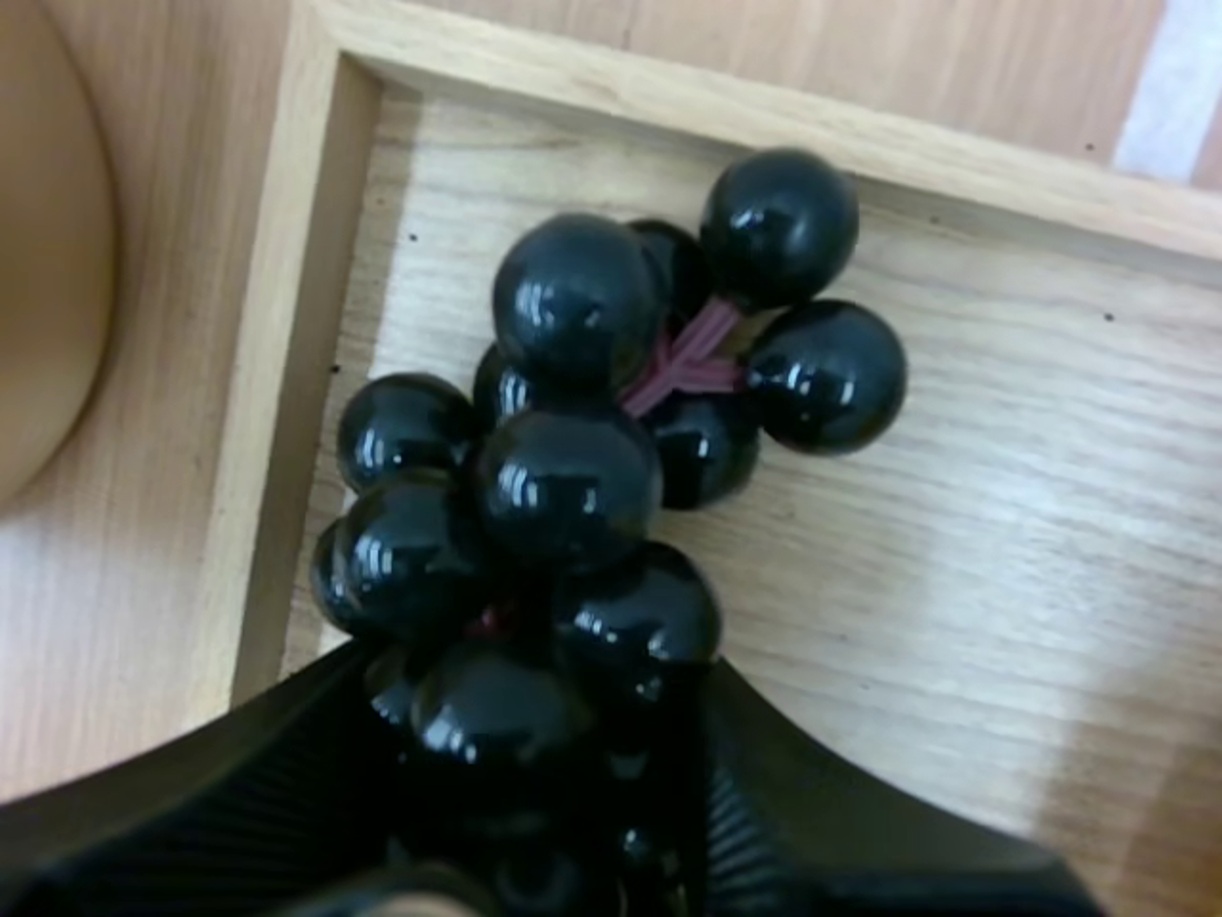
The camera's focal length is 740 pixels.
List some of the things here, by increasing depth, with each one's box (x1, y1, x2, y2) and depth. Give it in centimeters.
- beige round bowl: [0, 0, 115, 501], 11.8 cm
- wooden tray: [193, 0, 1222, 917], 12.0 cm

